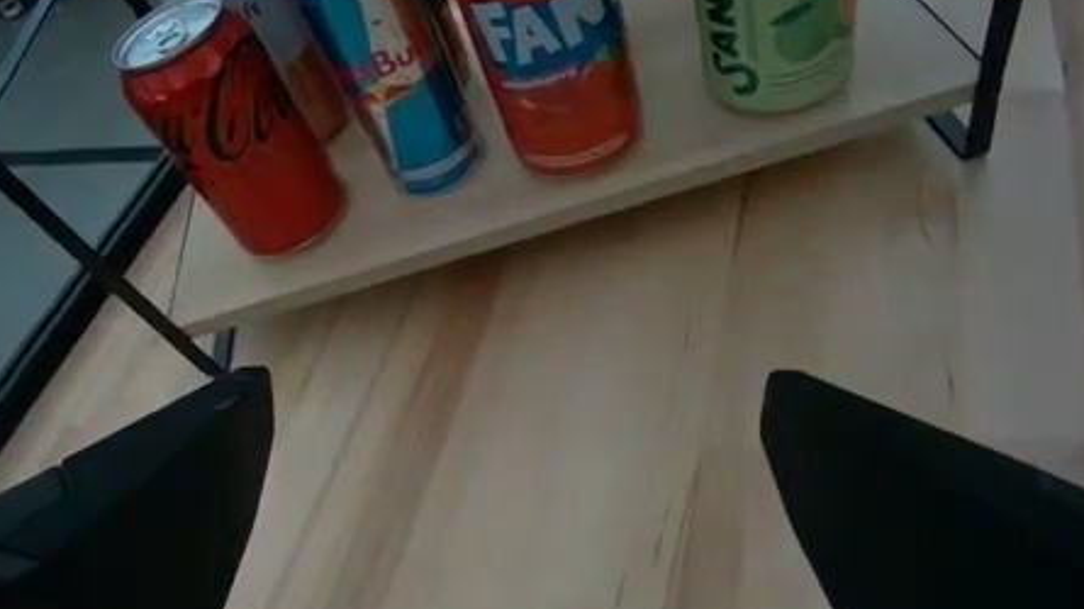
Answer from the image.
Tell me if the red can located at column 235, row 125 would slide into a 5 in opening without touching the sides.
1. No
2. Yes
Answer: 2.
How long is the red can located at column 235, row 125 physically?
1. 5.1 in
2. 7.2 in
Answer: 1.
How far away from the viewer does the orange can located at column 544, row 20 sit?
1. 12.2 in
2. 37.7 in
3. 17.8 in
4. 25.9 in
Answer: 1.
